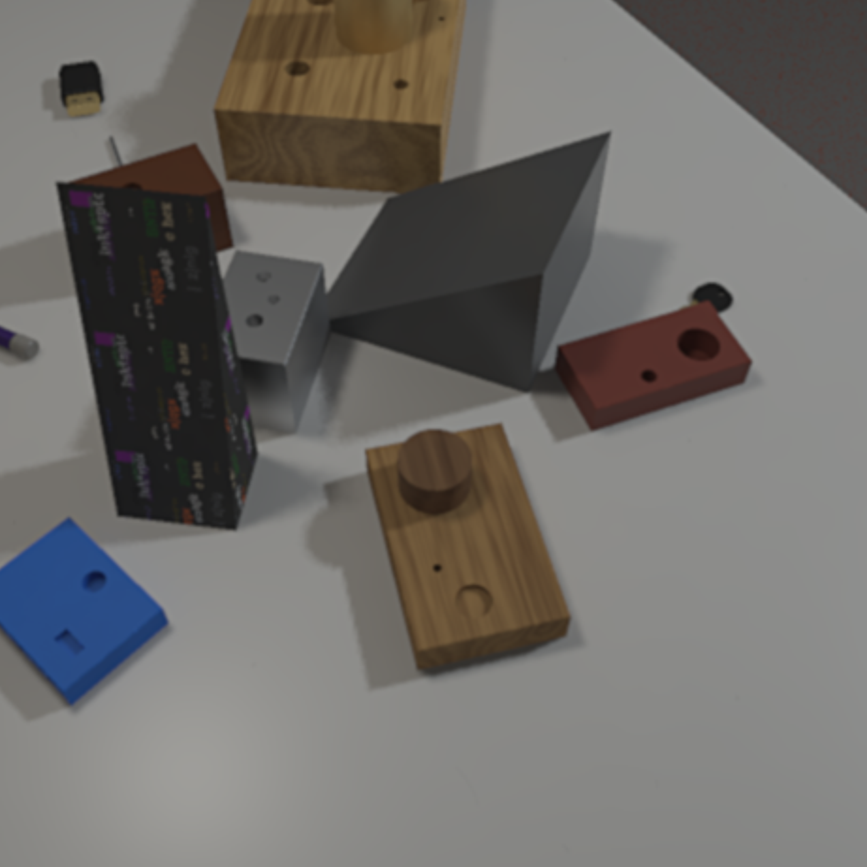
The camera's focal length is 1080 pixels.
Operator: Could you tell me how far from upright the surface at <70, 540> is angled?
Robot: Approximately 90 degrees
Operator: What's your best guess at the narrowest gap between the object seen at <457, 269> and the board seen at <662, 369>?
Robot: Approximately 0.007 m
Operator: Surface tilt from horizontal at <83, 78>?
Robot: Approximately 0 degrees
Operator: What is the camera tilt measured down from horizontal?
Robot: Approximately 54 degrees
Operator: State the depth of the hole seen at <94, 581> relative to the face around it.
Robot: Approximately 0.007 m
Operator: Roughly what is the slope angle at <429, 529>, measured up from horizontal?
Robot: Approximately 0 degrees
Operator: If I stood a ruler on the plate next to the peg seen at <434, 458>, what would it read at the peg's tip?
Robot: Approximately 0.020 m
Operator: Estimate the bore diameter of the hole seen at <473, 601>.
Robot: Approximately 0.016 m
